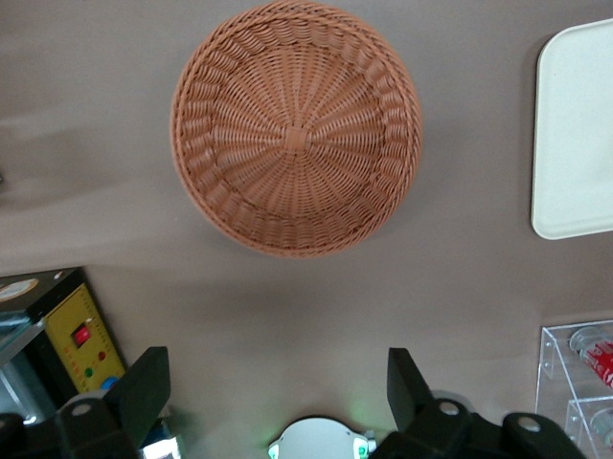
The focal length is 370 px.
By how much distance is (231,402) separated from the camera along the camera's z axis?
0.672m

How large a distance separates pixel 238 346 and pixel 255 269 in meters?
0.153

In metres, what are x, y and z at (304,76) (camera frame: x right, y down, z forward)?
(-0.006, -0.189, 0.441)

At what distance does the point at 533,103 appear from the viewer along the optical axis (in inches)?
17.88

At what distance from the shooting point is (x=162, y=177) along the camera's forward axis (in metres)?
0.508

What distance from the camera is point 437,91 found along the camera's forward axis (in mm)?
452

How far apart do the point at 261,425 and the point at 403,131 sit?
22.86 inches

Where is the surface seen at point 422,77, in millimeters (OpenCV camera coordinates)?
(138, -190, 447)

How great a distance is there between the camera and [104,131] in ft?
1.594

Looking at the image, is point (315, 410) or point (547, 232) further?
point (315, 410)

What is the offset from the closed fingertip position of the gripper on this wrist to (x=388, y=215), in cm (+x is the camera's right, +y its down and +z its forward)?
(11.0, -7.6, 29.6)

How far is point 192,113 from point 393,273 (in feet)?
1.155

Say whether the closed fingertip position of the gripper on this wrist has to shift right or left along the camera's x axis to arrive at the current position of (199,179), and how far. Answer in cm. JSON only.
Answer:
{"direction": "left", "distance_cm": 12.5}

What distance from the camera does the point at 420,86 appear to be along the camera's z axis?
45.1 centimetres

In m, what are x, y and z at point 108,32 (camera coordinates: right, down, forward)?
(-0.239, -0.240, 0.440)

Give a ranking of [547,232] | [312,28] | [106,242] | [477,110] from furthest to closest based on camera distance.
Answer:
[106,242] → [547,232] → [477,110] → [312,28]

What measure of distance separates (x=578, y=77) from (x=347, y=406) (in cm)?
60.2

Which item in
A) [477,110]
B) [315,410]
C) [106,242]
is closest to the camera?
[477,110]

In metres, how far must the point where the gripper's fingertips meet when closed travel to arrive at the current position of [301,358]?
0.488

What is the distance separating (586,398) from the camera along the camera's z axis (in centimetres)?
62.5

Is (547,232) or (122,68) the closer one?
(122,68)

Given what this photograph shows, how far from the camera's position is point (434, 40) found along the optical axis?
43.1 centimetres

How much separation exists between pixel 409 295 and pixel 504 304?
14.8cm

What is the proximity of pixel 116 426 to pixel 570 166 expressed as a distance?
56.7 centimetres

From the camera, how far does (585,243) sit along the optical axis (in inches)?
20.70

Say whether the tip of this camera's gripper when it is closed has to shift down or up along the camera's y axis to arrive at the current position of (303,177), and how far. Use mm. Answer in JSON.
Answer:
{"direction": "up", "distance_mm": 128}

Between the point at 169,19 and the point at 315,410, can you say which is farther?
the point at 315,410
